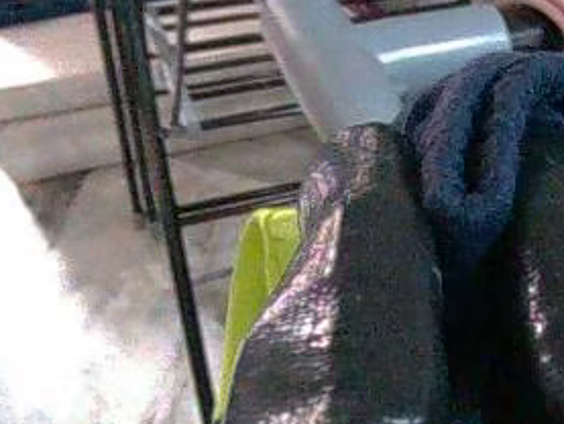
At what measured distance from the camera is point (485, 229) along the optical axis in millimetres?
70

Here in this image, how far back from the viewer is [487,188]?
71mm

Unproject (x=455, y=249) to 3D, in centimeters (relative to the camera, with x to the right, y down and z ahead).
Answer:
(1.5, 0.3, 7.1)

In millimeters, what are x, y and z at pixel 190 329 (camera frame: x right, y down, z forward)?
(-86, 111, 835)

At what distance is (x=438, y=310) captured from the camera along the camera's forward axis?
64mm

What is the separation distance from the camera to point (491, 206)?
0.229 ft

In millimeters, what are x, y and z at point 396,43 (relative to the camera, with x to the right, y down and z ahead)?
(29, -43, 208)

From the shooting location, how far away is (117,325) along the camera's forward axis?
4.415ft

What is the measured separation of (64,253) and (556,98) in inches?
58.16

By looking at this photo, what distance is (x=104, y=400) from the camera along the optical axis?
1223 mm

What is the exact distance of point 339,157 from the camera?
3.28 inches

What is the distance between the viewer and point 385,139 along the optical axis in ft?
0.27

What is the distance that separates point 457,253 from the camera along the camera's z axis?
71 mm
